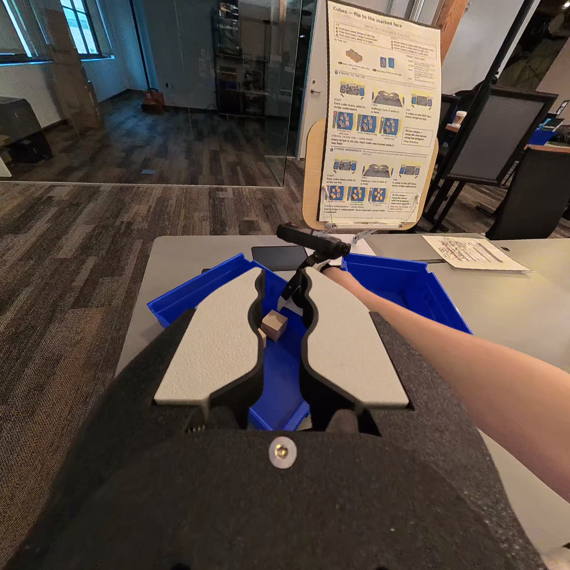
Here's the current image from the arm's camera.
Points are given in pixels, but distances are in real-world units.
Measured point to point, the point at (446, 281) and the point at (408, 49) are 58 centimetres apart.
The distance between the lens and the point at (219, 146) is 401 centimetres.
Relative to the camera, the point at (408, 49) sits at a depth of 53 centimetres.
